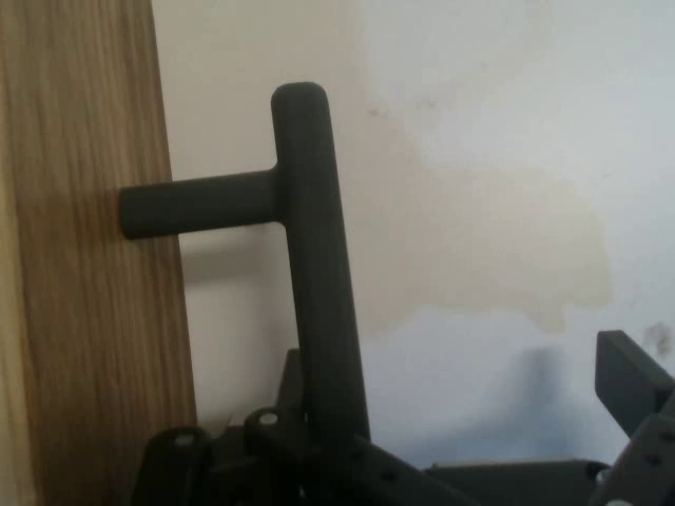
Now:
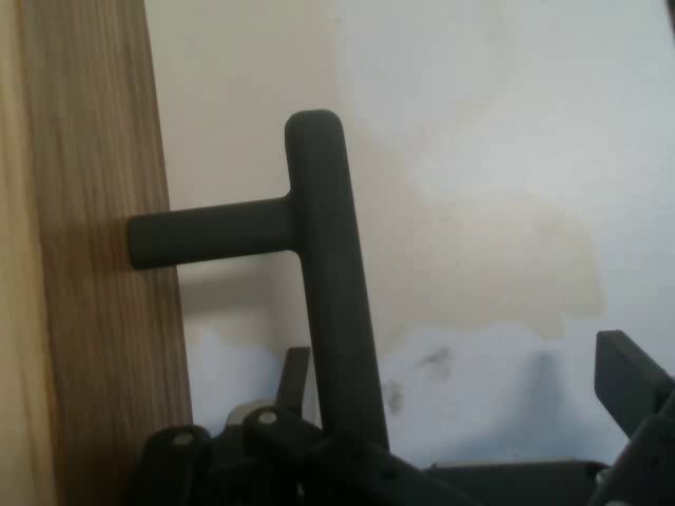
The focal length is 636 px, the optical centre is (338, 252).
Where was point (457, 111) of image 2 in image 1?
out of view
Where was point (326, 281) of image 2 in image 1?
moved
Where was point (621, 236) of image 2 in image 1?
out of view
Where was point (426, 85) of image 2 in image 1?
out of view
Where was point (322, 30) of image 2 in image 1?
out of view
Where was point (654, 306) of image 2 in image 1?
out of view
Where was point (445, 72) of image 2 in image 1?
out of view
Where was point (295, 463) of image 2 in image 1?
on the gripper
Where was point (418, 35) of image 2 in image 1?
out of view
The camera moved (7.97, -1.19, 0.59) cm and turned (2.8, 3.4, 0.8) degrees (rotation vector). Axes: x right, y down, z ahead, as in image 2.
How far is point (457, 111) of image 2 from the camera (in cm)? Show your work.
Same point in image 1: out of view, so can't triangulate
Depth ≈ 23.3 cm
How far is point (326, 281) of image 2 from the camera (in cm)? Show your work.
Same point in image 1: it moved, so can't triangulate
Depth ≈ 14.0 cm
